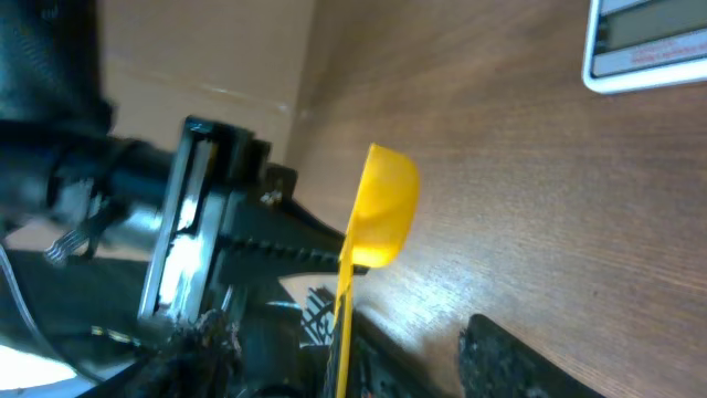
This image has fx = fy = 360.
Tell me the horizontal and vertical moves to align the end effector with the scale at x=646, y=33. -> Right 6.5 inches, up 2.8 inches.
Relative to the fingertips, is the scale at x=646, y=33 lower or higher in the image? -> Higher.
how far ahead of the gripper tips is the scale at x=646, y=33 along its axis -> Approx. 5.8 inches.
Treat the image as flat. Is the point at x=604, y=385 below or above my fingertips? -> Below.
